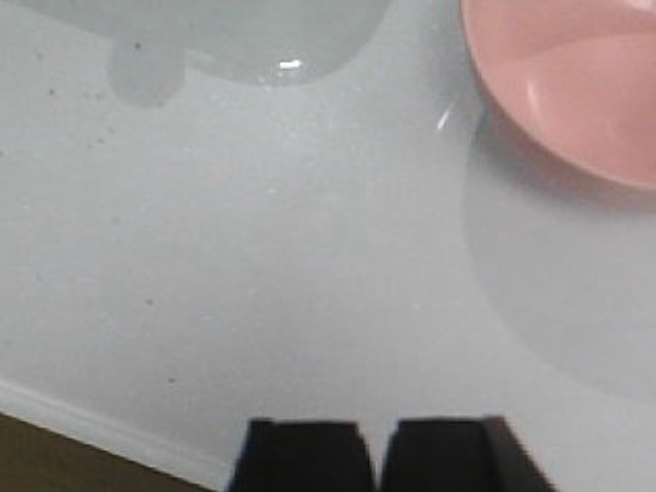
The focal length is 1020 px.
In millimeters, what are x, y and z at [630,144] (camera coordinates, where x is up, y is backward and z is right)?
(37, -372, 111)

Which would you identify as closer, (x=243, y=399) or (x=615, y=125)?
(x=243, y=399)

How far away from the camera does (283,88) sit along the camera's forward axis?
0.395 meters

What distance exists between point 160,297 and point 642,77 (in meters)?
0.197

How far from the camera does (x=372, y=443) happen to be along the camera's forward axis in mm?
340

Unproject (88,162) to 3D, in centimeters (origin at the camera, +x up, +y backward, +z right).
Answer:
(3.1, -38.0, -8.8)

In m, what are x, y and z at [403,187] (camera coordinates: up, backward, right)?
(0.022, -0.378, 0.028)

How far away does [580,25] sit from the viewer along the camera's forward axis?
1.267 ft

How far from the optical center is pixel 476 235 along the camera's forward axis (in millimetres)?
370

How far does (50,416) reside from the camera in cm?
34.4

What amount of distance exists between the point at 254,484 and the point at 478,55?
277 millimetres

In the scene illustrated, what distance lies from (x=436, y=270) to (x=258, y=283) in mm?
64

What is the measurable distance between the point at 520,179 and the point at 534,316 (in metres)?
0.054

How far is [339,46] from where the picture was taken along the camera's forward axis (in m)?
0.403

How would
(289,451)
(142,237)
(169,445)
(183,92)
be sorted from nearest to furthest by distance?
(289,451)
(169,445)
(142,237)
(183,92)

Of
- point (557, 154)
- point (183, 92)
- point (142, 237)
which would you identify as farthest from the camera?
point (183, 92)

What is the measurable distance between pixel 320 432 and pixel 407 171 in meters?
0.281

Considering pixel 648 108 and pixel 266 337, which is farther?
pixel 648 108

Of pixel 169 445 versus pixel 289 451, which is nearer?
pixel 289 451

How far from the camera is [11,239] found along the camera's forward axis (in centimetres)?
36.7

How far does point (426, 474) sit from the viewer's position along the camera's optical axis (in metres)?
0.099

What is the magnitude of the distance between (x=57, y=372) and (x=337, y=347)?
94 mm

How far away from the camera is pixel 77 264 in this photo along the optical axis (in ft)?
1.193
